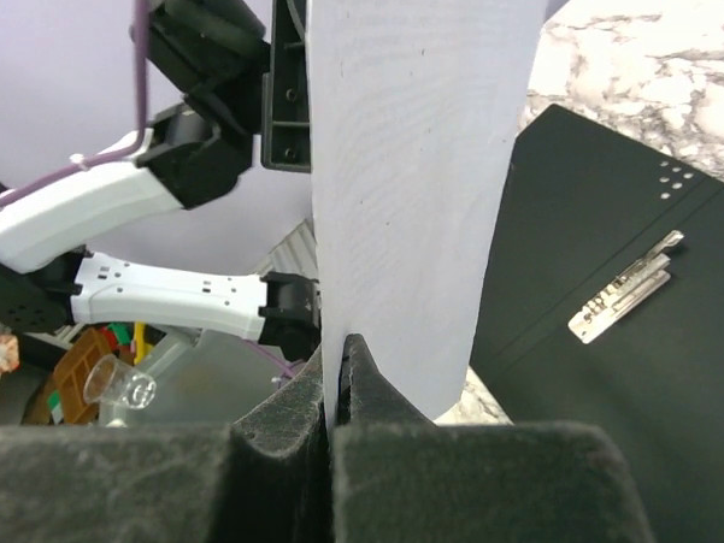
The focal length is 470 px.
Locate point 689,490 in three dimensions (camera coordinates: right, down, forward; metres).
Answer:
(0.251, 0.168, 0.352)

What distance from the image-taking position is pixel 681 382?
0.389 meters

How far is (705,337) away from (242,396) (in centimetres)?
59.5

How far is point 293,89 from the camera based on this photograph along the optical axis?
0.818 feet

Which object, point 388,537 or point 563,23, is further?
point 563,23

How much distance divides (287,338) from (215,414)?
28.5 centimetres

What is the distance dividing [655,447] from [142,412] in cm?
82.5

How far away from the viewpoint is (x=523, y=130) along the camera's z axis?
25.29 inches

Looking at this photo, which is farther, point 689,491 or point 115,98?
point 115,98

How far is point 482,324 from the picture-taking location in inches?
20.93

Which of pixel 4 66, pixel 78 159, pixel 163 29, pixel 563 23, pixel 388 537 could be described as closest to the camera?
pixel 388 537

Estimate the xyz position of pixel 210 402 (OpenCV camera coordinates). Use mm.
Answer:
(-248, 214, 765)

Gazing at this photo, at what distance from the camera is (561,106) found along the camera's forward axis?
623 millimetres

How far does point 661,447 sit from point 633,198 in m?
0.257

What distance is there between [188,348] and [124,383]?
128 mm

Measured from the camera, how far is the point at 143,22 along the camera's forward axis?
0.298m

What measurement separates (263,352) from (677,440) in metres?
0.556

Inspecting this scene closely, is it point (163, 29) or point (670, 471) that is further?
point (670, 471)

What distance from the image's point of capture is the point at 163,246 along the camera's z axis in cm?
79.2

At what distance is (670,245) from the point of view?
1.445 ft

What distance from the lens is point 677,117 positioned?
51.5cm

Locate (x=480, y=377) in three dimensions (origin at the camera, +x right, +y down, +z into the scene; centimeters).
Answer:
(12.6, 11.4, 50.2)

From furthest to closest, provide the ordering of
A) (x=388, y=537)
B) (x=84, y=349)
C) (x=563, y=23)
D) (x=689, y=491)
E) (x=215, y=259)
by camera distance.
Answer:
(x=84, y=349), (x=215, y=259), (x=563, y=23), (x=689, y=491), (x=388, y=537)
